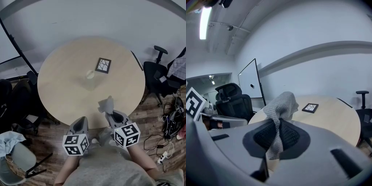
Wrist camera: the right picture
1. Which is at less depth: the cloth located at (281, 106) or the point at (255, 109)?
The cloth located at (281, 106).
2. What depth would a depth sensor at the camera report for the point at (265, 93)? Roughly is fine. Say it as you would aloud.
One hundred fifty centimetres.
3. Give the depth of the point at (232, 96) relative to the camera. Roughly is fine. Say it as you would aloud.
Forty-eight centimetres.
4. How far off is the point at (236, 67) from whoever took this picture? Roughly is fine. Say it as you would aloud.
Two hundred sixteen centimetres.
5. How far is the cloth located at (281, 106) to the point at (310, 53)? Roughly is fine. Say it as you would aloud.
One hundred three centimetres.
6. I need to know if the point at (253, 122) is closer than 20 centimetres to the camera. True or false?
False.
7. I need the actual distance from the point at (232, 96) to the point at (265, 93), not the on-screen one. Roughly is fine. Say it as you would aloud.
One hundred three centimetres.
